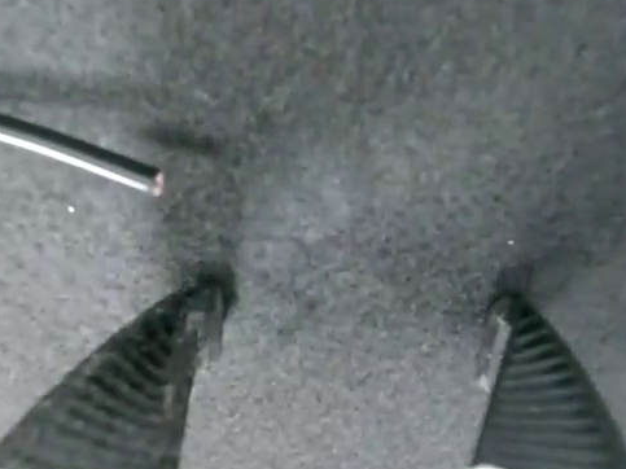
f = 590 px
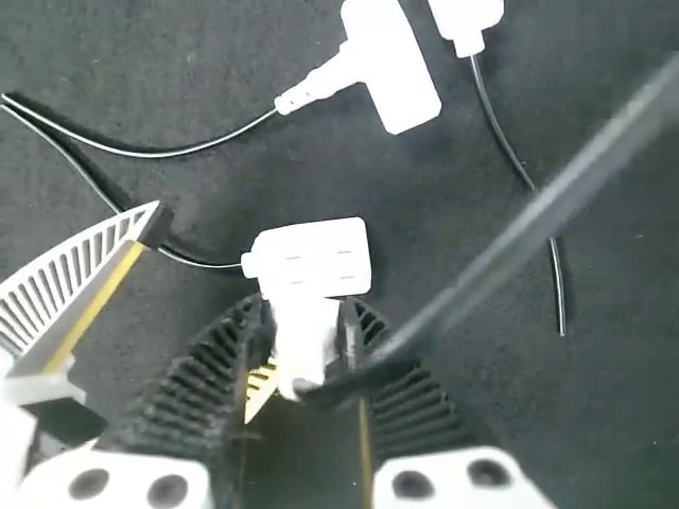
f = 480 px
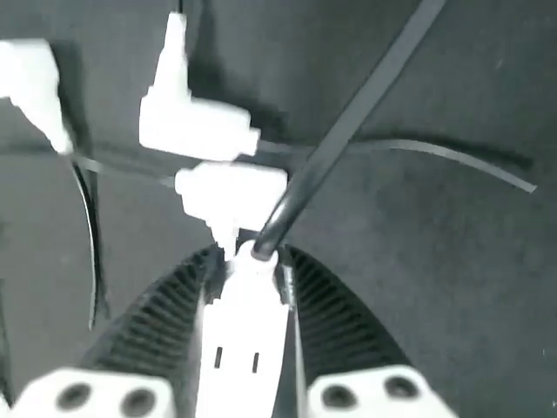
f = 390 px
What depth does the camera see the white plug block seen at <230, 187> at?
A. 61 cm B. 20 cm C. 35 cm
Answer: B
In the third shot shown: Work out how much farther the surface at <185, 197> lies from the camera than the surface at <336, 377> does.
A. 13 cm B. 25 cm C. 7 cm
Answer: A
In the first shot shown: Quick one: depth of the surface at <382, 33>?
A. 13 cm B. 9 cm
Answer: B
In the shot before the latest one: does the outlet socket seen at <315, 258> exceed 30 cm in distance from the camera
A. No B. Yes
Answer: A
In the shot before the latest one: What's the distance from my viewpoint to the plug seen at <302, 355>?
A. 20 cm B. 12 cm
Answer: B
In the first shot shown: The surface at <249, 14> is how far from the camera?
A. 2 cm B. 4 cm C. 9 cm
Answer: C
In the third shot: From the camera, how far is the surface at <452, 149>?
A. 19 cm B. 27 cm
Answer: A
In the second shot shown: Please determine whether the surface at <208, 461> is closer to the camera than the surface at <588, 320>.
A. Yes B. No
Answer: A
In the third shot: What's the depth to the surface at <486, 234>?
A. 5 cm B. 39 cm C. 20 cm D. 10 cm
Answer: C
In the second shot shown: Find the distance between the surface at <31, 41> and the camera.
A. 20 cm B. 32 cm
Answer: A
